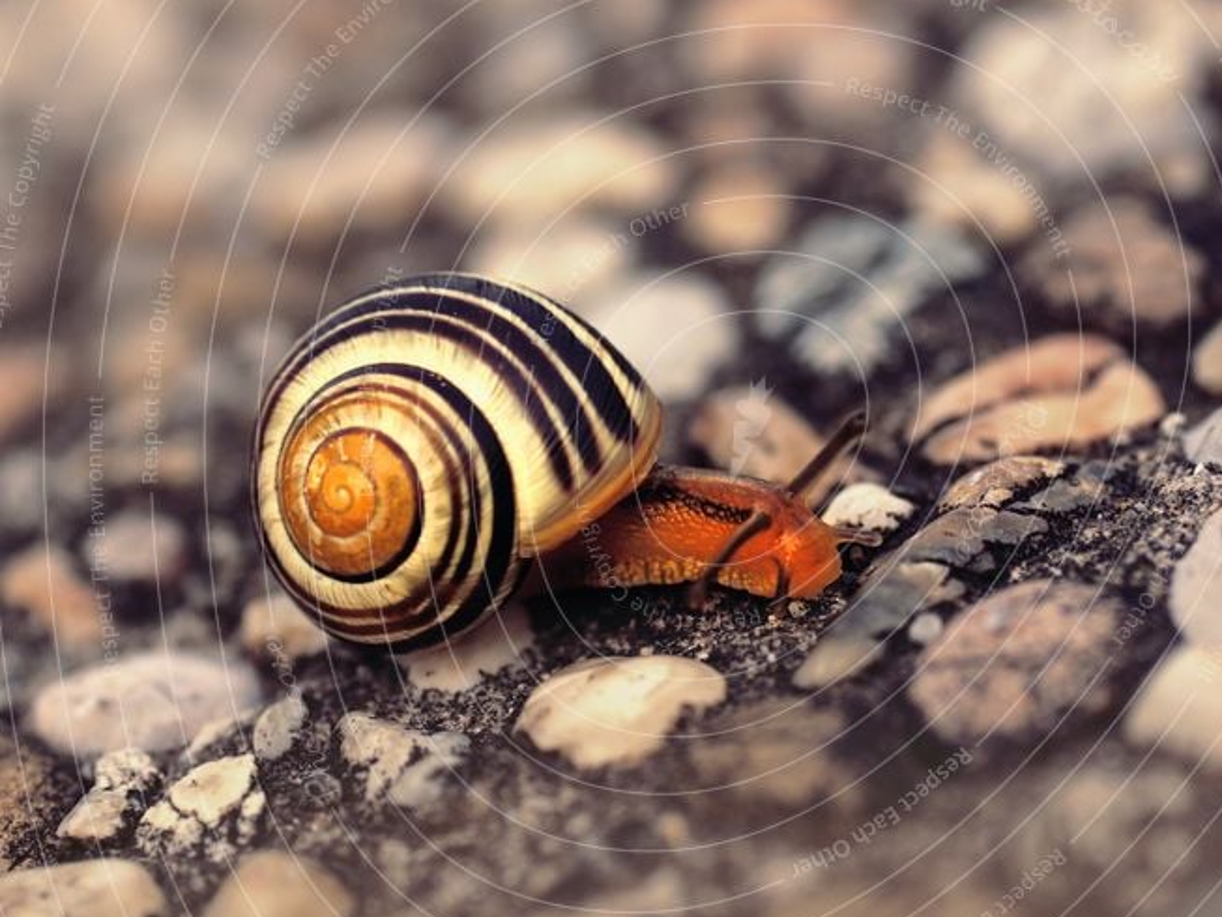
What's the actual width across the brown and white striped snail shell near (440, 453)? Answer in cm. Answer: I'd put it at 2.1 centimeters.
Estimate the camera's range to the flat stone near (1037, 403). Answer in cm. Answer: About 12.8 centimeters from the camera.
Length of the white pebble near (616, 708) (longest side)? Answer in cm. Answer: About 1.1 centimeters.
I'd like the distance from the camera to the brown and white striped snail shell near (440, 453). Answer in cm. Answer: About 11.6 centimeters.
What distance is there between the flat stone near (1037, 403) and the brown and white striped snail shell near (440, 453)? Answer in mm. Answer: That's roughly 34 millimeters.
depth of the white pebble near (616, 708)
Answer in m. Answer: The depth is 0.114 meters.
